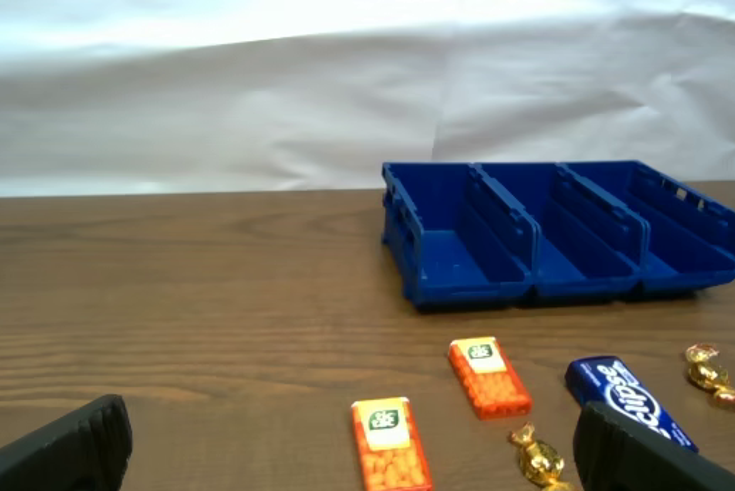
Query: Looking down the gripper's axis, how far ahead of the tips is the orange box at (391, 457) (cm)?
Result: 12 cm
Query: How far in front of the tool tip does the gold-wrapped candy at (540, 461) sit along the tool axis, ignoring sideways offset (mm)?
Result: 127 mm
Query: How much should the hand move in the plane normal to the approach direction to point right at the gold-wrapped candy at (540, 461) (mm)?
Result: 110 mm right, 157 mm down
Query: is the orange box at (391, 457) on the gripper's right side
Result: Yep
